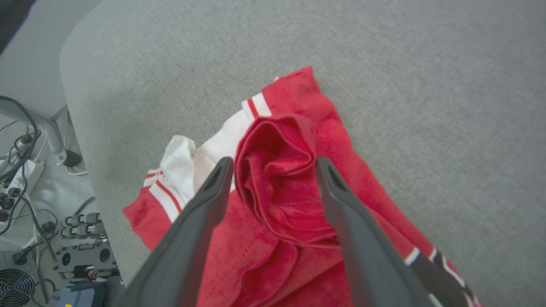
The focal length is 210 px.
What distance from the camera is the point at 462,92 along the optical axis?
0.152 meters

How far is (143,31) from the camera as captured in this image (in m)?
0.272

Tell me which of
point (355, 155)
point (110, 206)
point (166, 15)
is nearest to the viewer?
point (355, 155)

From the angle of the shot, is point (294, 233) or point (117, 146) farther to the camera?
point (117, 146)

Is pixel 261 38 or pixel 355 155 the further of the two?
pixel 261 38

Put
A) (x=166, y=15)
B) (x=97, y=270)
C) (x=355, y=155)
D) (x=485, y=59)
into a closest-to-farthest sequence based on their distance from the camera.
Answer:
(x=355, y=155)
(x=485, y=59)
(x=166, y=15)
(x=97, y=270)

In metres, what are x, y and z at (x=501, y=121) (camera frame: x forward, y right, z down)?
(0.138, 0.162, -0.021)

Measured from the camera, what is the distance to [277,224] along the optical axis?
0.114 meters

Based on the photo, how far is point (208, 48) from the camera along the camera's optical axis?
22.7 centimetres

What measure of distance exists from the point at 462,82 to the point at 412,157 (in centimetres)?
7.8

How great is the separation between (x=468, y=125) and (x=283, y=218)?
5.76 inches

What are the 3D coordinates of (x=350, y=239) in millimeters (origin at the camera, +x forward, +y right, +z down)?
(70, 27, 30)

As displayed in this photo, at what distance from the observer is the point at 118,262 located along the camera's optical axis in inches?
6.97

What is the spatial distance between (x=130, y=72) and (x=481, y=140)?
0.348 meters

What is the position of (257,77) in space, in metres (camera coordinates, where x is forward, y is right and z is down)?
(0.196, -0.013, -0.069)

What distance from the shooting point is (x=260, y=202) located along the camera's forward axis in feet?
0.357

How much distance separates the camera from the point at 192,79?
216mm

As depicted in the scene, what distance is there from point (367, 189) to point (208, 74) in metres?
0.182

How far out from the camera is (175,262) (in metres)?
0.059

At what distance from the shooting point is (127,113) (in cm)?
23.1

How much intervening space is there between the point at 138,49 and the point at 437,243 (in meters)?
0.356

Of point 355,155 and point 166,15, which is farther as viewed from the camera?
point 166,15

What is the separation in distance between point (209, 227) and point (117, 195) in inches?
7.17
